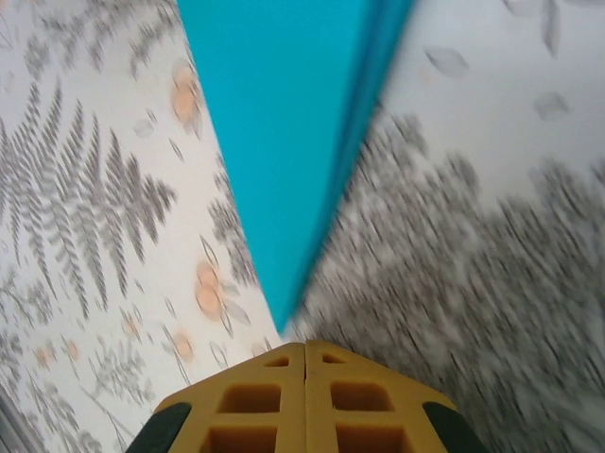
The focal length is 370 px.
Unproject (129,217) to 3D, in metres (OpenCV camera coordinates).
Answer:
(-0.063, -0.003, 0.134)

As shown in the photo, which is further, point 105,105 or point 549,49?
point 105,105

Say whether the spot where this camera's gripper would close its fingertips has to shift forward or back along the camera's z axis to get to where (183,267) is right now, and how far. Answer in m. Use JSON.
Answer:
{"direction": "forward", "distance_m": 0.026}

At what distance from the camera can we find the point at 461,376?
74 mm

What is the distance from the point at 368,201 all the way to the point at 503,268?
2.9cm

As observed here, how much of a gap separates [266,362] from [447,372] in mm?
38

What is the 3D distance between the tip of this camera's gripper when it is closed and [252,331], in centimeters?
2.0

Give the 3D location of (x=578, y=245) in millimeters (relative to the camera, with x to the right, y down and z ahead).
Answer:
(45, 3, 61)

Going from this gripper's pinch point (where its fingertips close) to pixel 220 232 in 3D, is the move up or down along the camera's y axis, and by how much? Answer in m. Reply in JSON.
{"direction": "up", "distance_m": 0.032}

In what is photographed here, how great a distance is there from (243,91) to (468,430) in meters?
0.086

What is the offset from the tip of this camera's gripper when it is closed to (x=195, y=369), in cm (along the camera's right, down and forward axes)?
(-3.7, 1.4, 3.0)

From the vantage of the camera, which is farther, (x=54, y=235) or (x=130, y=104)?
(x=54, y=235)

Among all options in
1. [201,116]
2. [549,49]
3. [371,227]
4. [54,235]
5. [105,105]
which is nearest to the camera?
[549,49]

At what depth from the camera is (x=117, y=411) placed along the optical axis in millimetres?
160

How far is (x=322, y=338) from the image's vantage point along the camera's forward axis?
9.2 centimetres

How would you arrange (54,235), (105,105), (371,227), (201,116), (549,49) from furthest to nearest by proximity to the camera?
(54,235) → (105,105) → (201,116) → (371,227) → (549,49)

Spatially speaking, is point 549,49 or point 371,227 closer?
point 549,49

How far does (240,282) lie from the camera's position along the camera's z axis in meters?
0.106

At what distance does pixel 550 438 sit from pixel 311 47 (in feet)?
0.294

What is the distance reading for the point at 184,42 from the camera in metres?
0.106

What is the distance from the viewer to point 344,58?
3.00 inches

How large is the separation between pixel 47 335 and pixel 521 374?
216 mm

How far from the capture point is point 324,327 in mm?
92

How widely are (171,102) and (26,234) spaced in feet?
0.444

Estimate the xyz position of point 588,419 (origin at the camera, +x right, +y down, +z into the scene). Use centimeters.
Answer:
(4.9, 3.3, 6.3)

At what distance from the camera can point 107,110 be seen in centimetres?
13.3

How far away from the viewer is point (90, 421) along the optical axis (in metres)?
0.177
